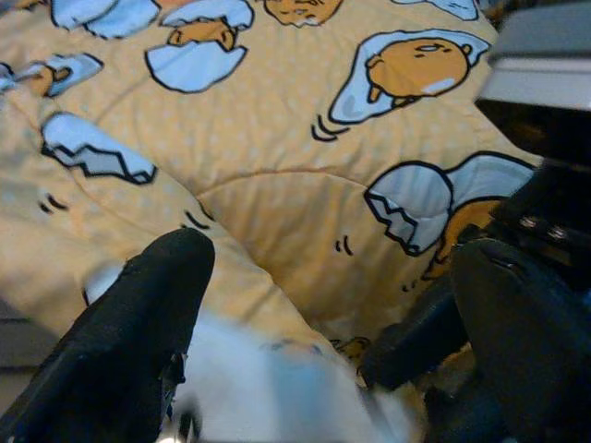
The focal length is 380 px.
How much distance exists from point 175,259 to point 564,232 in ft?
0.401

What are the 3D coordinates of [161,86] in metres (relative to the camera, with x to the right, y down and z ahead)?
(-0.171, -0.169, 0.466)

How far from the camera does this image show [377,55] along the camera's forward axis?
1.632 ft

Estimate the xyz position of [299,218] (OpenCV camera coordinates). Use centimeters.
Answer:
(0.1, -0.4, 43.2)

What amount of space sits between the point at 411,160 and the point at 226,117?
21.7 centimetres

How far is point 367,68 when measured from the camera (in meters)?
0.480

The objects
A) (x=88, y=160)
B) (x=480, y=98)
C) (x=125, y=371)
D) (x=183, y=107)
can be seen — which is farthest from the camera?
(x=183, y=107)

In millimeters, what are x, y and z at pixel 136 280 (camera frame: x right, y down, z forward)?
(-31, 11, 72)

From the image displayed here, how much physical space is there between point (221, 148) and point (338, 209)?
0.148 m

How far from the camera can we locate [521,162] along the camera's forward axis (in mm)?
426

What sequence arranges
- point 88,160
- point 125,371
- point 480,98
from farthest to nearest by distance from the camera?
point 88,160, point 480,98, point 125,371

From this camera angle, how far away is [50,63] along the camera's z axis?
1.599 ft

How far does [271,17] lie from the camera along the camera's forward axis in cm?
56.4

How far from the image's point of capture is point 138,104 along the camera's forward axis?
44.8 cm

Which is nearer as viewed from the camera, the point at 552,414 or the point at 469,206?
the point at 552,414

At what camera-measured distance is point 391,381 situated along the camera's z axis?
0.461 feet

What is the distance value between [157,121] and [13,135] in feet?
0.488

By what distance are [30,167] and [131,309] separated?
1.346ft

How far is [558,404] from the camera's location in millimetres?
62

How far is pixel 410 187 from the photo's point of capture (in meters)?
0.424

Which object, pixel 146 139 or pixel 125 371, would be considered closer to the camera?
pixel 125 371

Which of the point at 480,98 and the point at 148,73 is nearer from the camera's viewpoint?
the point at 480,98
